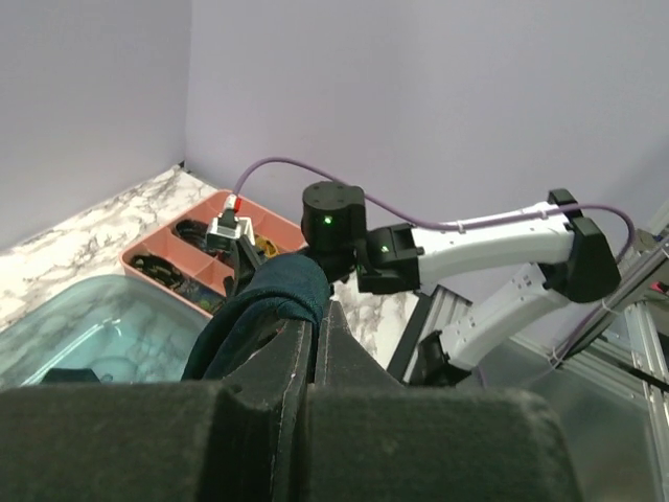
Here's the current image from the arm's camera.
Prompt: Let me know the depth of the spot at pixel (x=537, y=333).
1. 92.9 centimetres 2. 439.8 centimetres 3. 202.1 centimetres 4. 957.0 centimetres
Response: 1

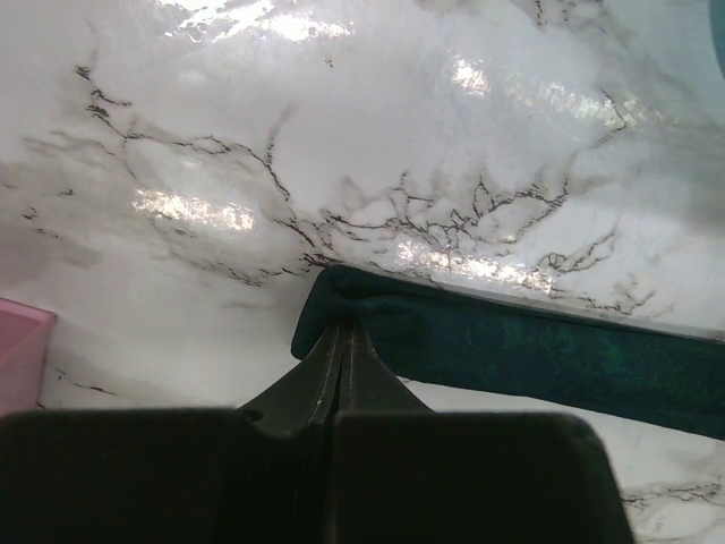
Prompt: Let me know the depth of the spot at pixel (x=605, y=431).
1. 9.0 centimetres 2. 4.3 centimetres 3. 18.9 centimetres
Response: 3

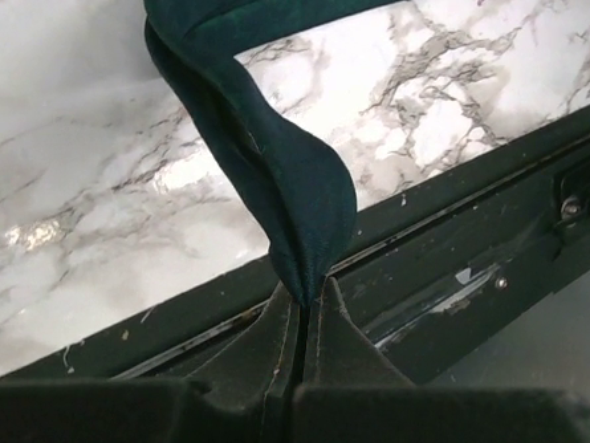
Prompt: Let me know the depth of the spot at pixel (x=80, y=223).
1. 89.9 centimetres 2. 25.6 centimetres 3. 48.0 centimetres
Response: 2

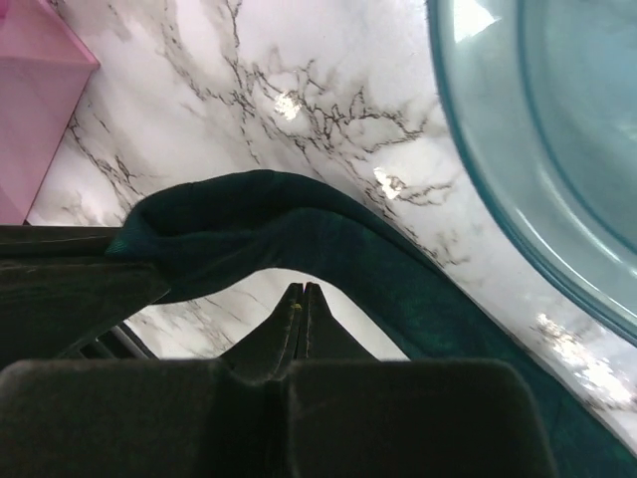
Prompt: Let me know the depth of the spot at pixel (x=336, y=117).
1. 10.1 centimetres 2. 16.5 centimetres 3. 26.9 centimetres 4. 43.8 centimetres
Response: 2

